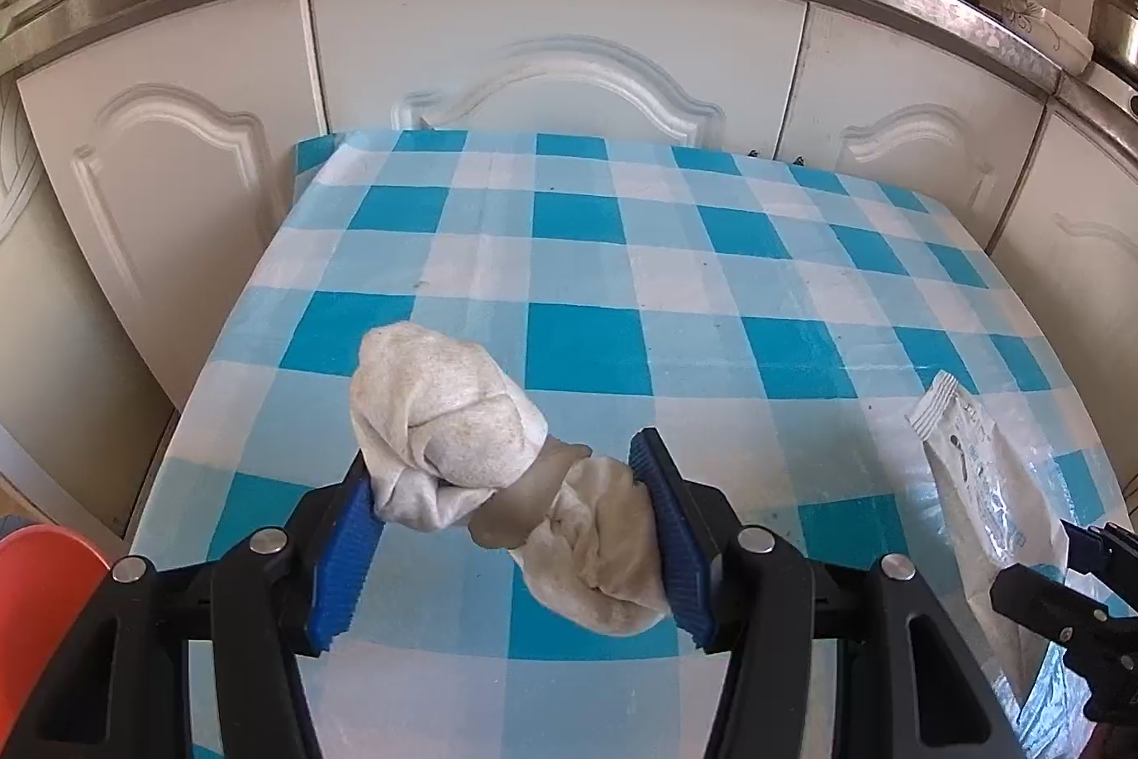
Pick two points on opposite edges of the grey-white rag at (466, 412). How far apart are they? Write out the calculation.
True span ~ 4.0 cm
Opposite edges: (357, 442), (527, 397)
Span in pixels = sqrt((527 - 357)**2 + (442 - 397)**2) = 176 px
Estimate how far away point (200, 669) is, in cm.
11.6
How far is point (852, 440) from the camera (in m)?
0.193
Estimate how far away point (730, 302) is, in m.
0.259
